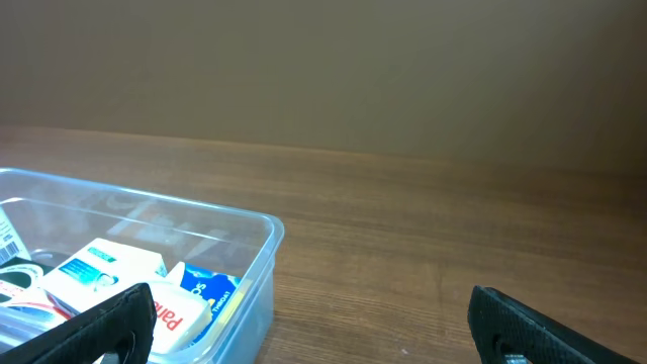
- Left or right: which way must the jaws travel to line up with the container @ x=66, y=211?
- left
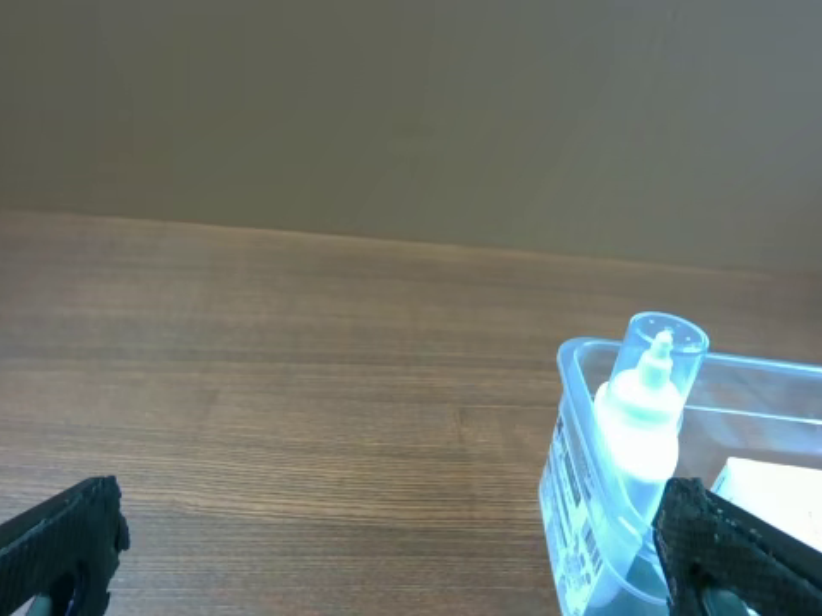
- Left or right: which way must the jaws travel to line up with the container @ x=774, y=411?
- right
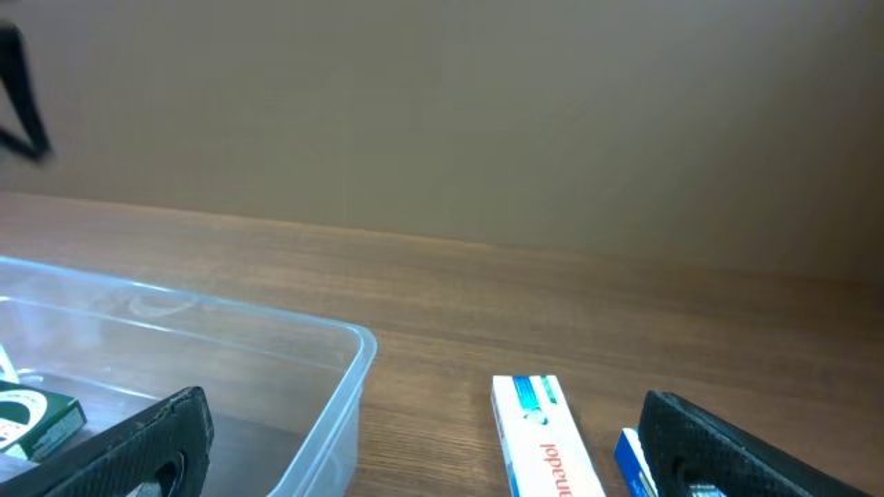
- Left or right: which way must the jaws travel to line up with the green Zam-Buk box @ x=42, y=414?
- left
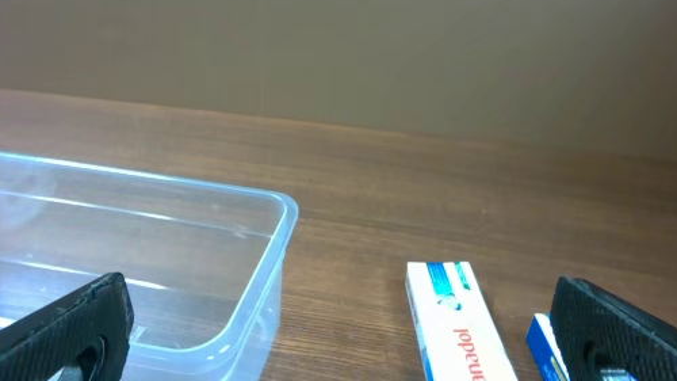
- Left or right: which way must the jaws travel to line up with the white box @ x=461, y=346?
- right
